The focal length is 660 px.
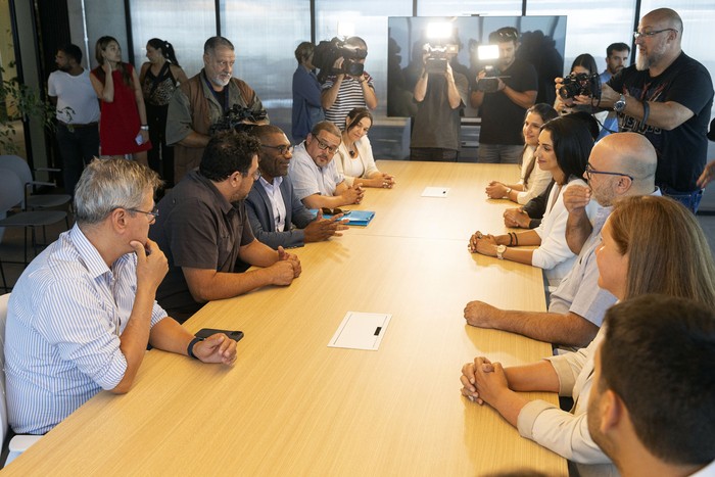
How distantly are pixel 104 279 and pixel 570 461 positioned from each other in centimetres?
136

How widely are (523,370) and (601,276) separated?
327 millimetres

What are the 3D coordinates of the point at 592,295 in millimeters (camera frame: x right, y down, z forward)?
(732, 178, 2049)

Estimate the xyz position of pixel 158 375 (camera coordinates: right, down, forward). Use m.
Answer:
(-0.55, 0.38, 1.83)

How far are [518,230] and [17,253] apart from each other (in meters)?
4.22

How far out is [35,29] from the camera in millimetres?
7609

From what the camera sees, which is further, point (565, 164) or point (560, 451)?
point (565, 164)

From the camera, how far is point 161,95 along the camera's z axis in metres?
7.27

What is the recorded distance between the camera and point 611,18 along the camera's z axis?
6.87 m

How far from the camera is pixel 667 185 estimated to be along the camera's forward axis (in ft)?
12.0

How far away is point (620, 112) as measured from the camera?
3.56 m

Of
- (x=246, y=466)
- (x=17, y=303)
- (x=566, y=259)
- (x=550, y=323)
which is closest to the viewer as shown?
(x=246, y=466)

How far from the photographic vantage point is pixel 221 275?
8.10 ft

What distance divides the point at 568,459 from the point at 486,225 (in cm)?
228

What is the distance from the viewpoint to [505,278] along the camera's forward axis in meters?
2.75

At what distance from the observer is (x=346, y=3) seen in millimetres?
7469

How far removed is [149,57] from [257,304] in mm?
5550

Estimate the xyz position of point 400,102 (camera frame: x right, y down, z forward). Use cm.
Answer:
(46, -145, 705)

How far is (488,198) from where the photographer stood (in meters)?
4.36

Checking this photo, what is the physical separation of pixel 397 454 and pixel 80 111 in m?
6.19

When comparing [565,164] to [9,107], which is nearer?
[565,164]

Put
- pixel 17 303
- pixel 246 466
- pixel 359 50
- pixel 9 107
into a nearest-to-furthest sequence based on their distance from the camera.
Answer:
pixel 246 466
pixel 17 303
pixel 9 107
pixel 359 50

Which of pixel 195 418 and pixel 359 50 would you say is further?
pixel 359 50
